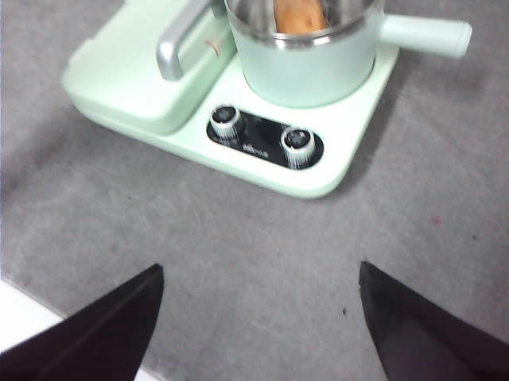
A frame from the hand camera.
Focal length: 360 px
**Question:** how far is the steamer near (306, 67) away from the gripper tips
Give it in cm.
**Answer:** About 26.7 centimetres

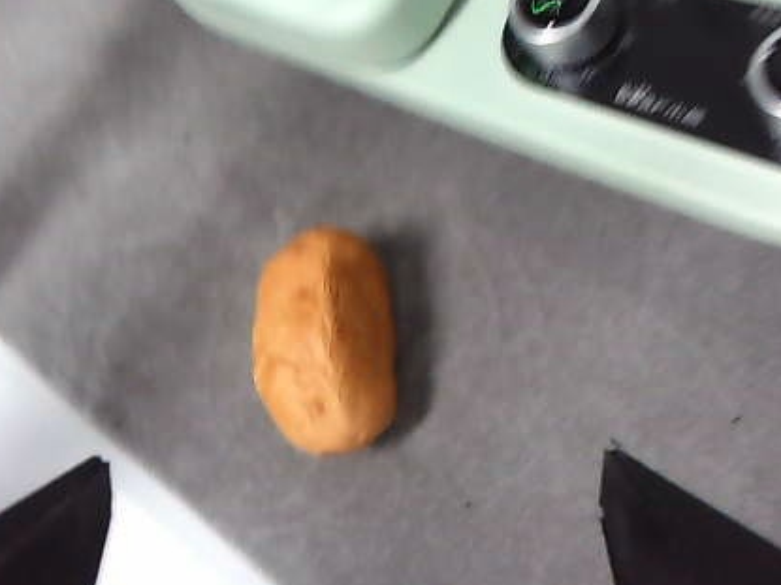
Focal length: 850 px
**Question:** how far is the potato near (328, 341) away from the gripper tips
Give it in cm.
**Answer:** About 20.3 centimetres

